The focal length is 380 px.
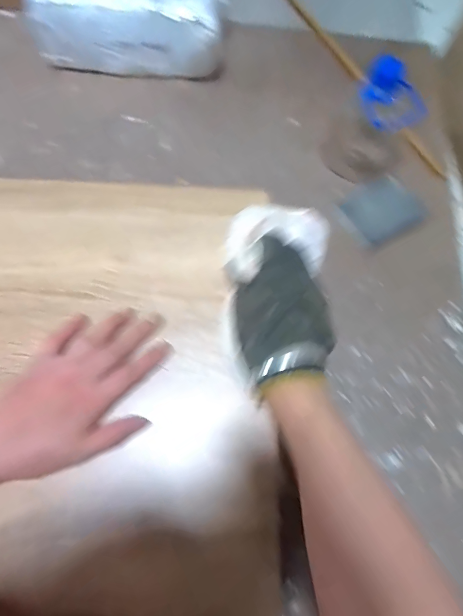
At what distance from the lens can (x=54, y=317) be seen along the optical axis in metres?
0.346

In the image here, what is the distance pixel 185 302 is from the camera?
35.6cm

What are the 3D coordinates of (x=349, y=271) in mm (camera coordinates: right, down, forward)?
(138, -43, 445)

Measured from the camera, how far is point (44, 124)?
1.713ft

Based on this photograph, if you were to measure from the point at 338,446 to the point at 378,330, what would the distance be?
0.721ft

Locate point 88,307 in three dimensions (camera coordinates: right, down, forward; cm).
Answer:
(-13.3, -0.1, 35.1)

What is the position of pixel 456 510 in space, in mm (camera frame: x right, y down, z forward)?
(220, 199, 372)

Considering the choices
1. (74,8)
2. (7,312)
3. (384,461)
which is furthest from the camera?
(74,8)

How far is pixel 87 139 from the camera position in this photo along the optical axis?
0.514 meters

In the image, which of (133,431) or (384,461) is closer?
(133,431)

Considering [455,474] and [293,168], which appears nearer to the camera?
[455,474]

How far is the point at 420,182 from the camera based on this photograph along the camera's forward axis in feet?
1.681

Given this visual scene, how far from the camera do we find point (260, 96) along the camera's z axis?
21.84 inches

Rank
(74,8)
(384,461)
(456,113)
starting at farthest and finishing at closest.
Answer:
1. (456,113)
2. (74,8)
3. (384,461)

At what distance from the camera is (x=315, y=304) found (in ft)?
0.992

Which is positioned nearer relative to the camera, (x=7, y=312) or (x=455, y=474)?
(x=7, y=312)

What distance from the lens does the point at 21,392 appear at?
0.289m

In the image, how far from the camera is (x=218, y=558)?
28.7 cm

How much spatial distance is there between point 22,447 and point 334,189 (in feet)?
1.454

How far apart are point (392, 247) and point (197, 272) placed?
26.3 cm

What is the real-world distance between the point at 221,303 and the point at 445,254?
0.323 m

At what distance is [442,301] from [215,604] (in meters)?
0.395

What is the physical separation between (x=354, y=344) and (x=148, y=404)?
237 mm
